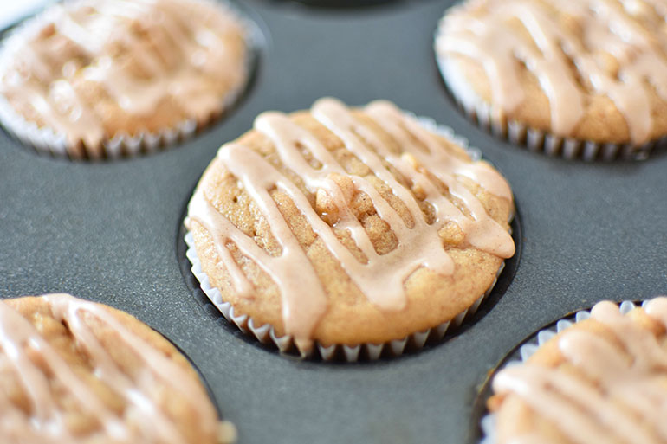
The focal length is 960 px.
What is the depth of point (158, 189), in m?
0.238
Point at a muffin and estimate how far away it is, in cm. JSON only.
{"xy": [346, 228], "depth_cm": 21.3}
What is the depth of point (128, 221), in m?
0.230
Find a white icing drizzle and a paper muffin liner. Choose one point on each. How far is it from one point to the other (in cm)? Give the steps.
White icing drizzle: pixel (329, 182), depth ~ 21.6 cm
Paper muffin liner: pixel (343, 349), depth ~ 20.3 cm
Gap in the image plane ~ 3.6 cm
Depth gap = 21.6 - 20.3 = 1.3 cm
Total distance = sqrt(gap in the image plane**2 + depth gap**2) = sqrt(3.6**2 + 1.3**2) = 3.8 cm
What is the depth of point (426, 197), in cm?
22.1
